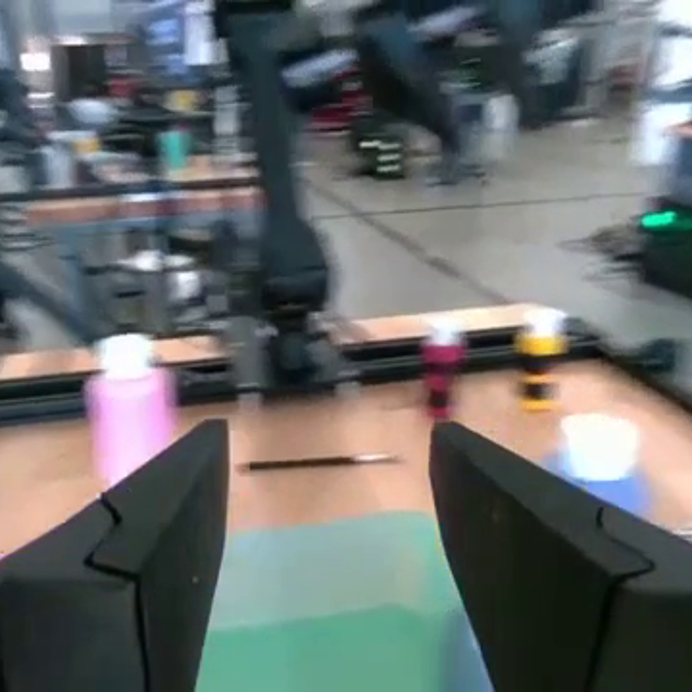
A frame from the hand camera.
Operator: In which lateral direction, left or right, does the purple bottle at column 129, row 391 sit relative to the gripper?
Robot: Confirmed: left.
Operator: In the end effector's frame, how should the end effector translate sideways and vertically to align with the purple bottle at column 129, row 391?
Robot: You'd move 10.7 centimeters left and 11.7 centimeters down.
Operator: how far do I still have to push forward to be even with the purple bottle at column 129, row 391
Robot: Roughly 27.0 centimeters.
